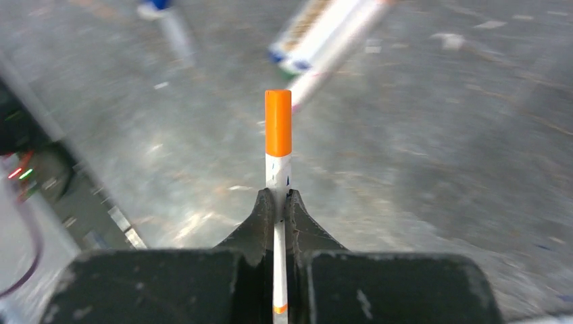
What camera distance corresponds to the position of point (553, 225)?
0.516 feet

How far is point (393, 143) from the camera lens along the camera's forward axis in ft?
0.598

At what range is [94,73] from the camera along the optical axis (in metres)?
0.288

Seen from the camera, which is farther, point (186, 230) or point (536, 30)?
point (186, 230)

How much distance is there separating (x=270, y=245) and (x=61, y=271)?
0.483 meters

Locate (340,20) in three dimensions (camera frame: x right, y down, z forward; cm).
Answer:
(3.1, -8.0, 16.4)

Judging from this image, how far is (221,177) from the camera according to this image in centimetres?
25.0

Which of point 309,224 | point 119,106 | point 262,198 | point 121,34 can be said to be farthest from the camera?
point 119,106

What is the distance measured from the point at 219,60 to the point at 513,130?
0.194m

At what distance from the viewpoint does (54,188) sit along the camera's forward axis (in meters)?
0.361

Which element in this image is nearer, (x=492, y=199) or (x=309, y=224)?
(x=309, y=224)

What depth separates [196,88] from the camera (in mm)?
238

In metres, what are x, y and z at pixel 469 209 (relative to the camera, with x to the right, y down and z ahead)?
(0.110, 0.028, 0.173)

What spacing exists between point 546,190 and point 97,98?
36.8 cm

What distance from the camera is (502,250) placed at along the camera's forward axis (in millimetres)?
170

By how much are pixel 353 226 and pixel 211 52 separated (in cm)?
16.7

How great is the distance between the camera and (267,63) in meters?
0.206
